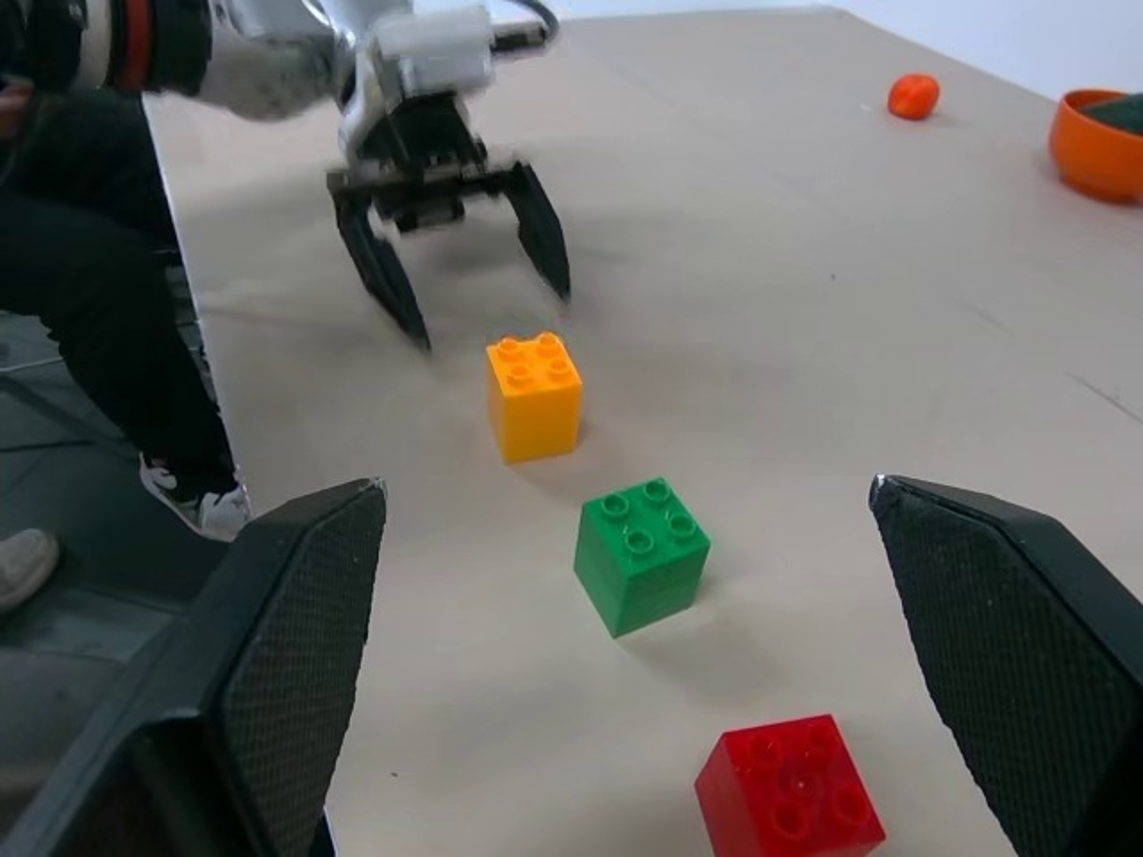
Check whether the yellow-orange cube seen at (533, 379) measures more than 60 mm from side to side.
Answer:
No.
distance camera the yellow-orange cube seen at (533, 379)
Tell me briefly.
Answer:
267 mm.
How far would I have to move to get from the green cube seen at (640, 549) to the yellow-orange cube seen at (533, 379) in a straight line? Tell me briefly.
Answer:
Just about 84 mm.
